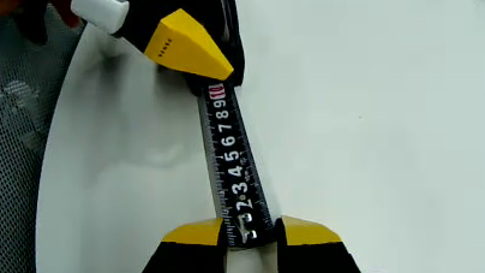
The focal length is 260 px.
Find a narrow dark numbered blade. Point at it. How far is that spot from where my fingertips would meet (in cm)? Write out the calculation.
Where the fingertips would meet: at (251, 216), depth ≈ 12.5 cm
Narrow dark numbered blade: at (240, 201), depth ≈ 12.1 cm
Ahead = object depth − fingertip depth = 12.1 − 12.5 = -0.4 cm
Right of the fingertips ≈ -0.6 cm
Down from the fingertips ≈ -1.1 cm
Distance = √(ahead² + right² + down²) = √((-0.4)² + (-0.6)² + (-1.1)²) = 1.3 cm
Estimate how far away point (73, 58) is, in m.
0.233
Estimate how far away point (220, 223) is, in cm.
9.8
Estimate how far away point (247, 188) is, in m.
0.125
